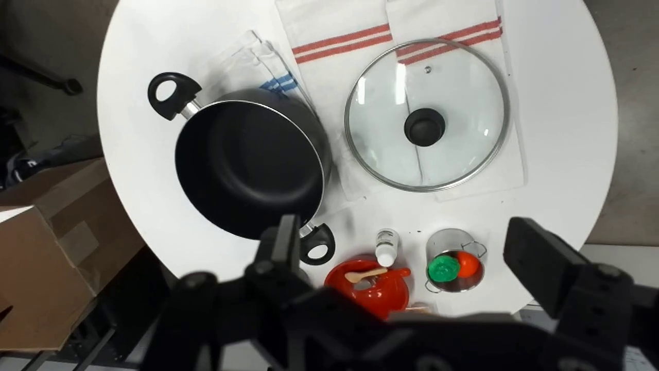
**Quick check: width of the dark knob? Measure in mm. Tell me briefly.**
Somewhere near 57 mm.

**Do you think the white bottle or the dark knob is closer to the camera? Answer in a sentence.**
The dark knob is nearer the lens.

